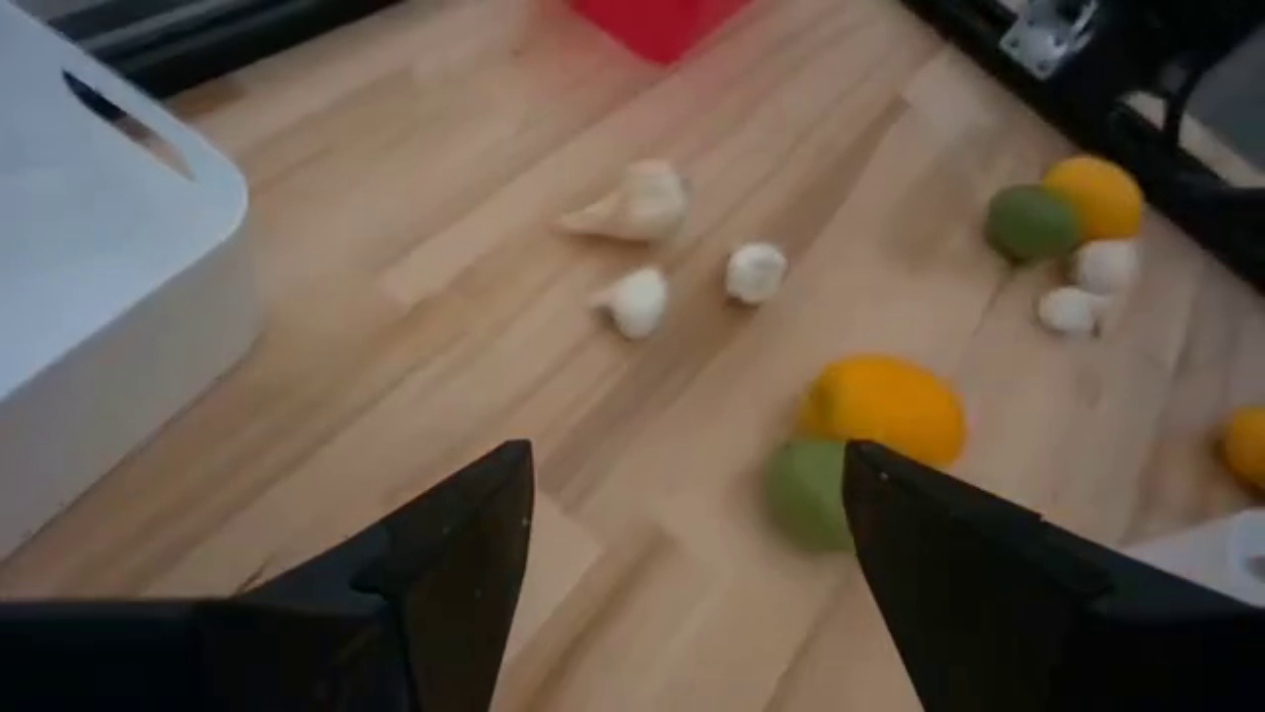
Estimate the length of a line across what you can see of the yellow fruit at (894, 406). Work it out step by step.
Physical size ≈ 7.2 cm
Endpoints: (812, 386), (964, 423)
Size in the image = √((964 − 812)² + (423 − 386)²) = 156 px
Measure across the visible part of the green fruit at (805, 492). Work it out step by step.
Physical size ≈ 4.9 cm
Endpoints: (801, 439), (811, 549)
Size in the image = √((811 − 801)² + (549 − 439)²) = 110 px
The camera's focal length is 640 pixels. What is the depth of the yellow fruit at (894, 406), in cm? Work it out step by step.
Distance = focal length × physical size ÷ size in the image = 640 × 7.2 ÷ 156 = 29.5 cm
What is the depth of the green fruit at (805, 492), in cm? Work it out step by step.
Distance = focal length × physical size ÷ size in the image = 640 × 4.9 ÷ 110 = 28.5 cm
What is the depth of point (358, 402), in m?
0.268
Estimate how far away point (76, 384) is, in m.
0.183
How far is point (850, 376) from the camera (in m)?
0.301
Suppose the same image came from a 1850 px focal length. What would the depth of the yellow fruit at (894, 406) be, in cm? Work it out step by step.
Distance = focal length × physical size ÷ size in the image = 1850 × 7.2 ÷ 156 = 85.4 cm
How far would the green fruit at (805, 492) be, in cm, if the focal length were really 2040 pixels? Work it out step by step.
Distance = focal length × physical size ÷ size in the image = 2040 × 4.9 ÷ 110 = 90.9 cm
